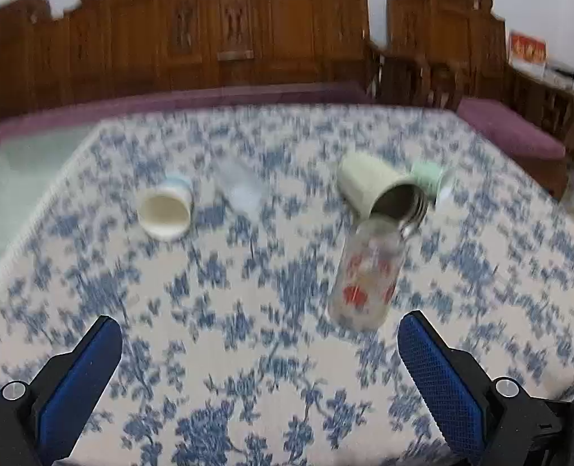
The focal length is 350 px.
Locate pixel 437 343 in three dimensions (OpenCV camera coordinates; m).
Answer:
(0.046, 0.033, 0.094)

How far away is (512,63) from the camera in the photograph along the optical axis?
1.391 metres

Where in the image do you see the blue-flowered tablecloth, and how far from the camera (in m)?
(206, 344), 0.320 m

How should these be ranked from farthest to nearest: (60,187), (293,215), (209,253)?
(60,187)
(293,215)
(209,253)

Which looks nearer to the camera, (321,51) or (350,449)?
(350,449)

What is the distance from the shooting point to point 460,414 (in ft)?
0.235

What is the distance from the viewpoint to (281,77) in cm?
138.6

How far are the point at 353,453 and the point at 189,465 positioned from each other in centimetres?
13.3

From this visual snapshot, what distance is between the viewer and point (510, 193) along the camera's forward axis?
1.845ft

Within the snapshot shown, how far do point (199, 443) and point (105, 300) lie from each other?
20.1 cm

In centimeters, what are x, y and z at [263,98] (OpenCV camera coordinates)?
(-8.4, -51.9, 125.8)

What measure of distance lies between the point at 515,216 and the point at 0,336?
779 millimetres

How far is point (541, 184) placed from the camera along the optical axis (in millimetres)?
1131

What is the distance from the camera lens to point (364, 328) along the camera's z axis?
0.341 meters

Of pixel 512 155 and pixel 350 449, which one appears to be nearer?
pixel 350 449

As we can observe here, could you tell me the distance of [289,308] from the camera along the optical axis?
0.361 m

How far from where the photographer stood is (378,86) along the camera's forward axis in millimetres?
1237

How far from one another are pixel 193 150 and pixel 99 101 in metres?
1.052
